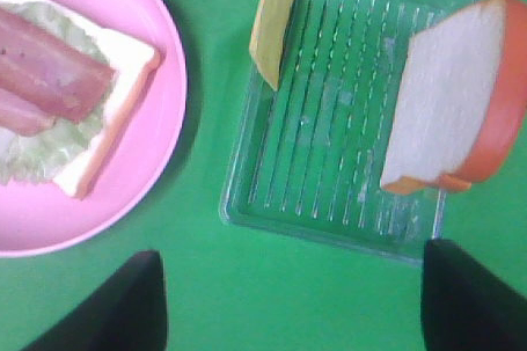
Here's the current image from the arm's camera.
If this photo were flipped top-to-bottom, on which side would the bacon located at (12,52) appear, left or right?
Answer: left
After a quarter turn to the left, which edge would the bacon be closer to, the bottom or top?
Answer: bottom
